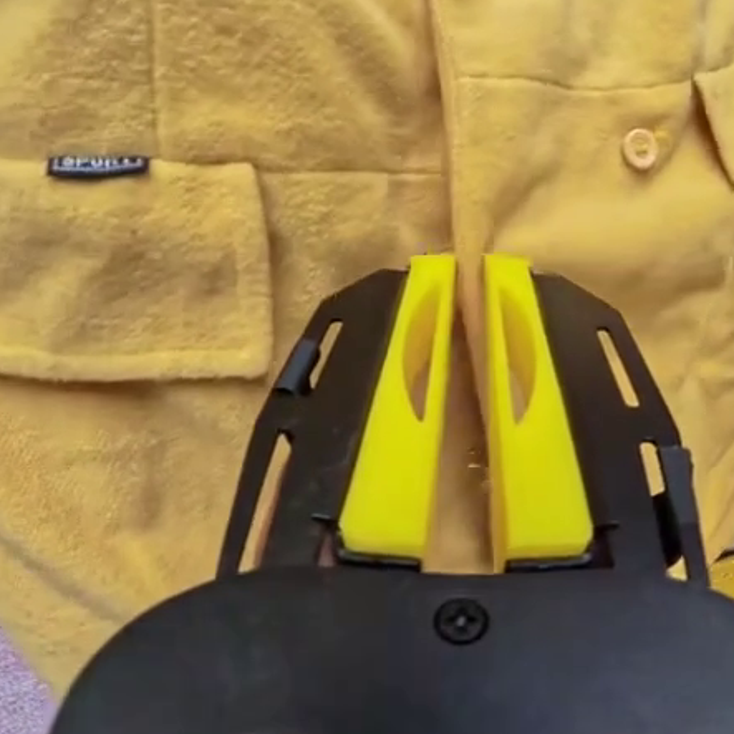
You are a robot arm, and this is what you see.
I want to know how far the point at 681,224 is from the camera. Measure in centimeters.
~18.7 cm.
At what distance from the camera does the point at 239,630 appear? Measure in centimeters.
~5.5 cm.
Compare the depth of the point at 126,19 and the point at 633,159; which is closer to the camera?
The point at 126,19.
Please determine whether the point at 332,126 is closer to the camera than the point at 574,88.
Yes.
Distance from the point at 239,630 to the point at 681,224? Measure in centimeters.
~23.8 cm.
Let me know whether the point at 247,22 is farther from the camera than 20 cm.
No.
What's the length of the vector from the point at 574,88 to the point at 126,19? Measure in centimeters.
~17.8 cm.
